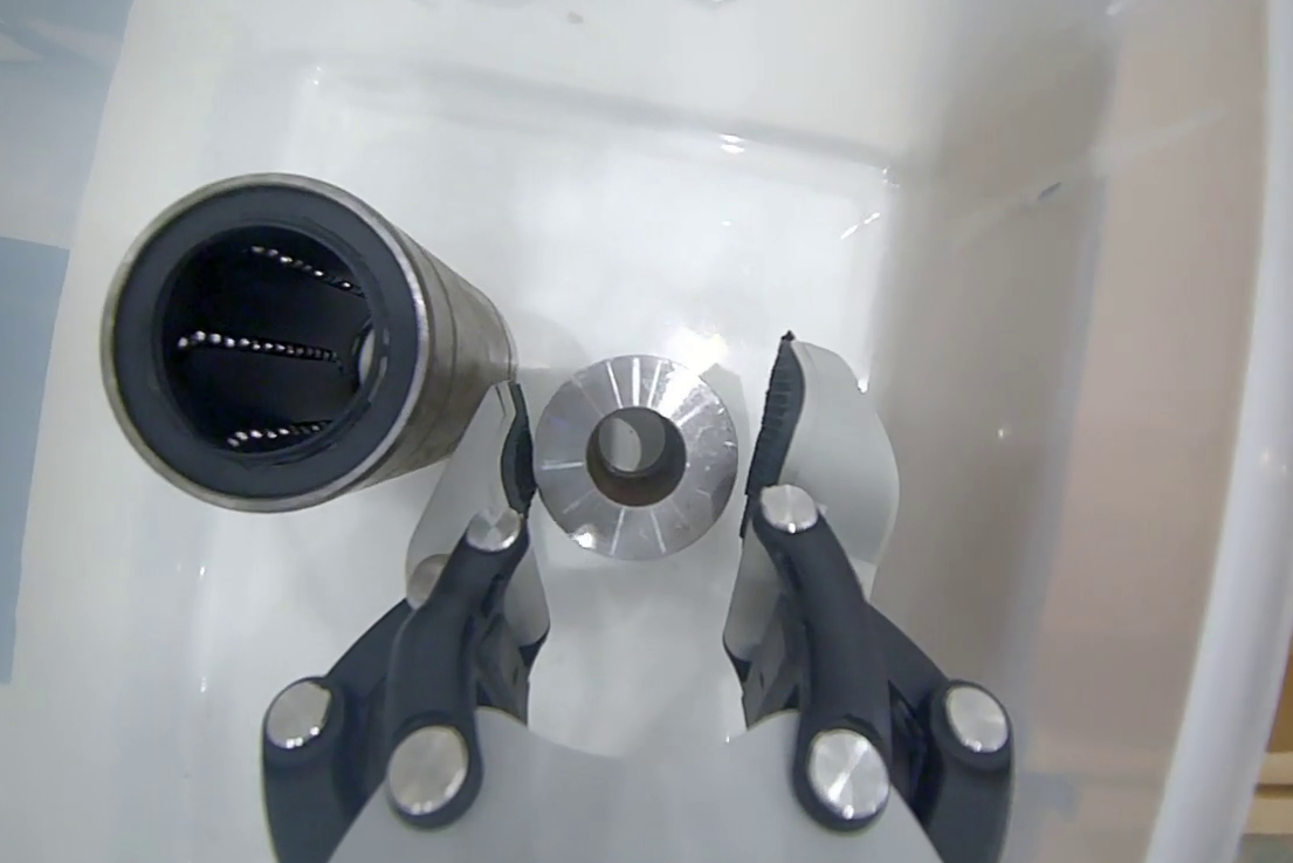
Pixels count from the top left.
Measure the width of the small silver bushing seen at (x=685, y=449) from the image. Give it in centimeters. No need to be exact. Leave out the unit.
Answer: 4
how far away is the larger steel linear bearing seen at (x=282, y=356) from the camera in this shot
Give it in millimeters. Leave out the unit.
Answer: 110
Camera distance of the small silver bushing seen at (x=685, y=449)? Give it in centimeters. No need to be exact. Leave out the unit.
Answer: 10
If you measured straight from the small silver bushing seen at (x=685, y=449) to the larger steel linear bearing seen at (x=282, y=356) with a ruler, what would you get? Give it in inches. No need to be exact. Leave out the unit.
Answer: 3
